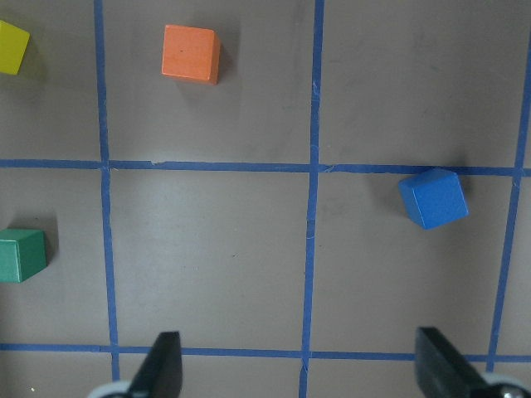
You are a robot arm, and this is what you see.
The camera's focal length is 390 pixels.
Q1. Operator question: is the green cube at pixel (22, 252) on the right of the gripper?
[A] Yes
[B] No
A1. B

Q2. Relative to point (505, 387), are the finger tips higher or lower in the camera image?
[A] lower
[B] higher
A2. B

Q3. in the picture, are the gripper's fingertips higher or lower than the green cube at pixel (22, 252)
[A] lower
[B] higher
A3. A

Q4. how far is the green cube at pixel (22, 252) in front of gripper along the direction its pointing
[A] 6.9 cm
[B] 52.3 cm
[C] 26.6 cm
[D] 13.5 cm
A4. C

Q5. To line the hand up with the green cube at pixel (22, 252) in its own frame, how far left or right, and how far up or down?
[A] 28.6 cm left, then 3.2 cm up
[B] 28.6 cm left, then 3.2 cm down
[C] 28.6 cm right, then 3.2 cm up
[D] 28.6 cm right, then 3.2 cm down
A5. B

